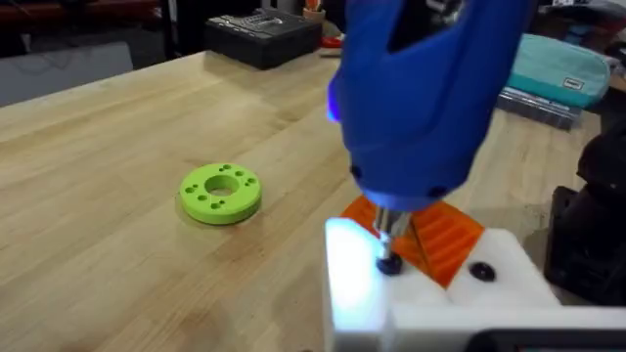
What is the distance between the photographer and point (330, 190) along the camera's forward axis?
451 millimetres

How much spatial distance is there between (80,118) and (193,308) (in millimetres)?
360

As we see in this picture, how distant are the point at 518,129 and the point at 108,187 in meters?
0.680

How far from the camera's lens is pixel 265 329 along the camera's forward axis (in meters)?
0.296

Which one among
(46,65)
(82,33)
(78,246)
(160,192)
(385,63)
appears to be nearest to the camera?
(385,63)

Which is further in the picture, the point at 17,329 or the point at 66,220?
the point at 66,220

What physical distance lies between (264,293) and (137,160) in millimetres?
250

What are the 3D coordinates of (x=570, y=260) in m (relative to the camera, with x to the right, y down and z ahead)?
(0.273, 0.085, 0.373)

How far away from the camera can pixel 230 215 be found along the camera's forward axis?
373mm

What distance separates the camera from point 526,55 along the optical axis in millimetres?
710

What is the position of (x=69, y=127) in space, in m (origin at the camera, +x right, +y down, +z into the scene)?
(-0.327, -0.071, 0.484)

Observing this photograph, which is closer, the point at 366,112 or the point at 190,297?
the point at 366,112

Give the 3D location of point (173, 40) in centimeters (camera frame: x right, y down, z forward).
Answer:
(-109.7, -111.5, 285.9)

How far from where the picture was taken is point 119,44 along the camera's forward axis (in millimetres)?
1473

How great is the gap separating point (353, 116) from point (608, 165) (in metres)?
0.317

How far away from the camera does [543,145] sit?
628 mm

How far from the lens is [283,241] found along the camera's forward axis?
0.374 m

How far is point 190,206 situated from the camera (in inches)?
14.55

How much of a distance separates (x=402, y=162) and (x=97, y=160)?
43.1cm

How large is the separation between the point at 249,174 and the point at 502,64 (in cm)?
34.5

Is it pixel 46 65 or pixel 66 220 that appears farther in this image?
pixel 46 65

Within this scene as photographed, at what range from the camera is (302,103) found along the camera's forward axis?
2.078 feet

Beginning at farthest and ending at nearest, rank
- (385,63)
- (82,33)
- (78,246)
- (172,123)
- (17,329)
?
(82,33) > (172,123) > (78,246) > (17,329) > (385,63)
